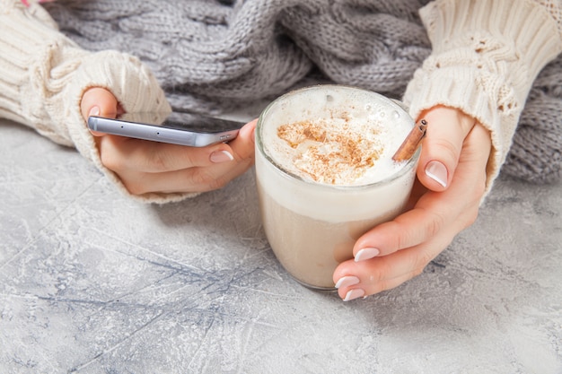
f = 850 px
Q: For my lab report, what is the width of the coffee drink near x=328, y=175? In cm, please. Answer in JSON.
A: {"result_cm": 8.9}
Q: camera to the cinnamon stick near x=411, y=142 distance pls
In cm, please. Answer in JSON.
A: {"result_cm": 45.3}
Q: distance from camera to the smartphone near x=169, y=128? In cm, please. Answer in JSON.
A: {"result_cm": 48.1}
